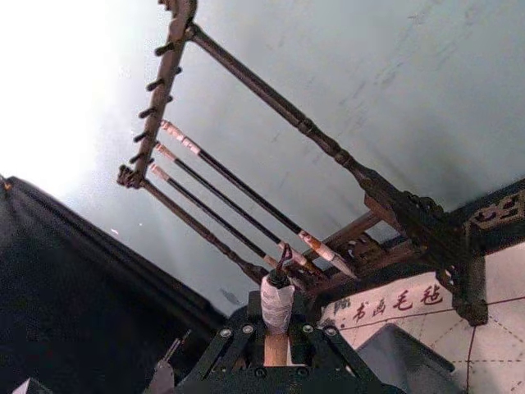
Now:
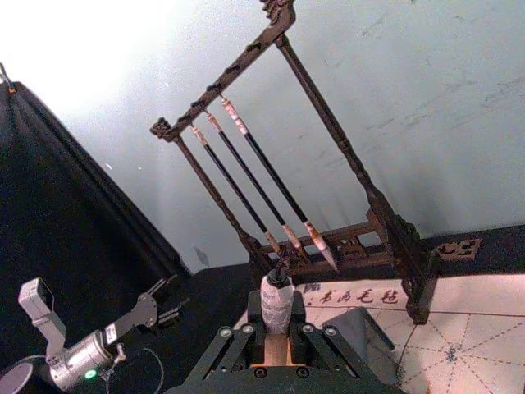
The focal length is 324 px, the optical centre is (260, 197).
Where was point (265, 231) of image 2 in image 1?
[264, 256]
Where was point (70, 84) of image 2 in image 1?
[52, 162]
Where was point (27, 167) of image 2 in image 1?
[37, 256]
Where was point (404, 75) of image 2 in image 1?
[357, 25]
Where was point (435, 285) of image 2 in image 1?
[483, 266]
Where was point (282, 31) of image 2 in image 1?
[188, 19]
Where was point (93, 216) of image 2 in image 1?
[113, 285]
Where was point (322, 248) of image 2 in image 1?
[330, 257]
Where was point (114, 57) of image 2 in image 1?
[77, 122]
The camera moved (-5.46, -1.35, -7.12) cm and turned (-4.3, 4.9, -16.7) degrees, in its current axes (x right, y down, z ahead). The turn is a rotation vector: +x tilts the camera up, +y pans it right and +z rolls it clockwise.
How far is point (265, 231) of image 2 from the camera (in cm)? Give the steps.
Match in image 1: (264, 256)
Lens distortion: small
Corrected for the turn = (264, 256) rotated by (4.3, -4.9, 16.7) degrees = (223, 226)
Shift in x = 223 - 265 = -42 px
Pixels from centre = 223 - 260 = -37 px
Depth = (focal length × move right - pixels from centre × move ahead) / shift = (324 × (-5.46) - (-37) × (-7.12)) / (-42) = (-1769.04 - 263.44) / (-42) = -2032.48 / (-42) = 48.4 cm
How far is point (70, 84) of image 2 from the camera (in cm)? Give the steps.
Match in image 1: (52, 162)
Lens distortion: small
Corrected for the turn = (52, 162) rotated by (4.3, -4.9, 16.7) degrees = (31, 67)
Shift in x = 31 - 70 = -39 px
Pixels from centre = 31 - 260 = -229 px
Depth = (focal length × move right - pixels from centre × move ahead) / shift = (324 × (-5.46) - (-229) × (-7.12)) / (-39) = (-1769.04 - 1630.48) / (-39) = -3399.52 / (-39) = 87.2 cm
